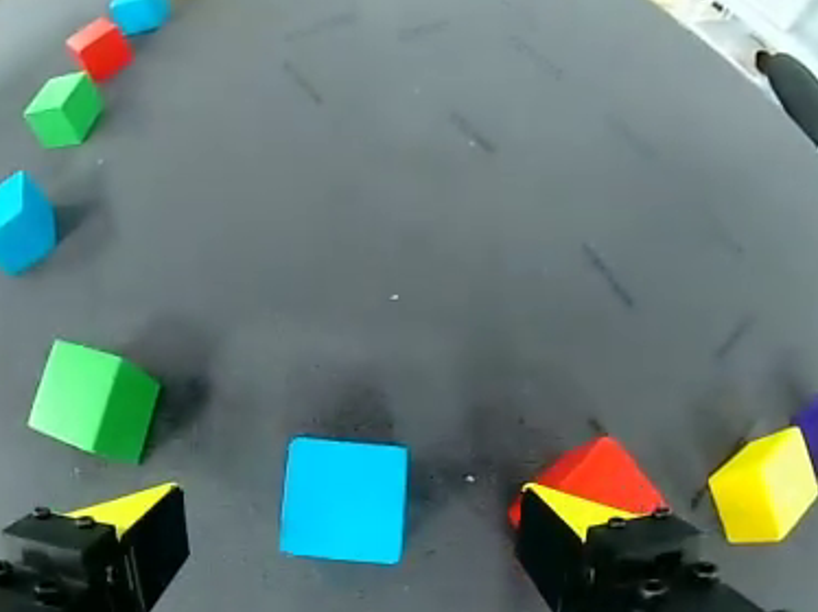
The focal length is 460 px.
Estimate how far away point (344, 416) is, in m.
0.14
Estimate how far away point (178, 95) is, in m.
0.21
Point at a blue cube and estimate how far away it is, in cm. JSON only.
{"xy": [348, 497], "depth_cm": 10.5}
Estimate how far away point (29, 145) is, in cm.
20.3
